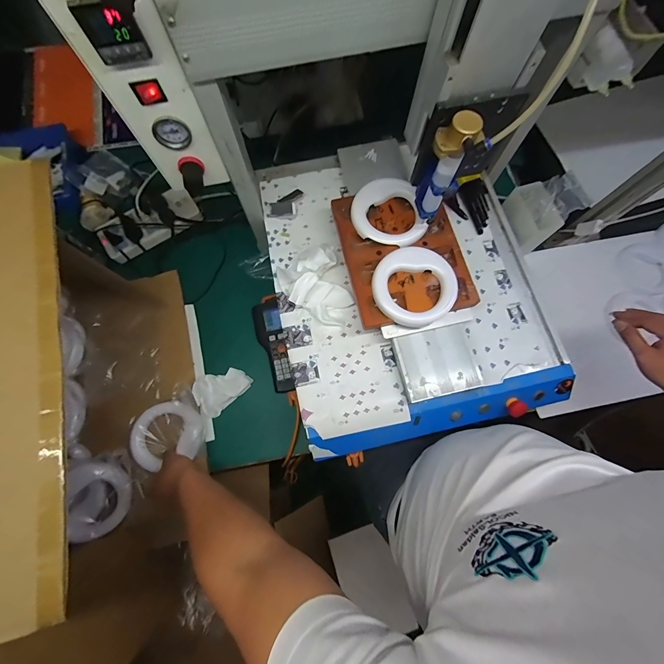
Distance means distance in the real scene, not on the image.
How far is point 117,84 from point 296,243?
12.53 inches

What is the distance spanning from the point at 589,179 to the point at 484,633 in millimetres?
1188

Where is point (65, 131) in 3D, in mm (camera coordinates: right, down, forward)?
(-667, -500, 771)

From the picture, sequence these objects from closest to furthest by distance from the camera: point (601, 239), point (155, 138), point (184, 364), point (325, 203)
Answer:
point (155, 138) → point (325, 203) → point (184, 364) → point (601, 239)

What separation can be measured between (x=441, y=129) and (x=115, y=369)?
72.9cm

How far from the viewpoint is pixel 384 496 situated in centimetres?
59.5

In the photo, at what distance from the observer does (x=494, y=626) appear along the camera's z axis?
0.17 metres

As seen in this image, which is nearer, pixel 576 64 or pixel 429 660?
pixel 429 660

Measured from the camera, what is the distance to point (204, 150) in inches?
17.14

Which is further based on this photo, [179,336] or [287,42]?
[179,336]

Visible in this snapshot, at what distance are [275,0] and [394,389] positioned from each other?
0.49 m

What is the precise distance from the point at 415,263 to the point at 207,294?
485 mm

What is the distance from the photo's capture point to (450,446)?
469 millimetres

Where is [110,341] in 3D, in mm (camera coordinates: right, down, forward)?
(-480, 21, 669)

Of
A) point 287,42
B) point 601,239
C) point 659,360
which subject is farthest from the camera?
point 601,239

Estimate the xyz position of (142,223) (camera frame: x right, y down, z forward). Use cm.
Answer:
(-44.2, -25.2, 71.9)

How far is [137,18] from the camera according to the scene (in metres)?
0.29

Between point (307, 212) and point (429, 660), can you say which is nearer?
point (429, 660)

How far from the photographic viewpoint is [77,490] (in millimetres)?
549

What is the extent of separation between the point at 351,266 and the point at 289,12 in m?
0.30

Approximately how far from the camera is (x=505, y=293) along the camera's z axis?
22.02 inches

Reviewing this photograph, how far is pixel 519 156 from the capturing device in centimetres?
84.4

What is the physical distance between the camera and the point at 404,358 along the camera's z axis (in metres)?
0.50
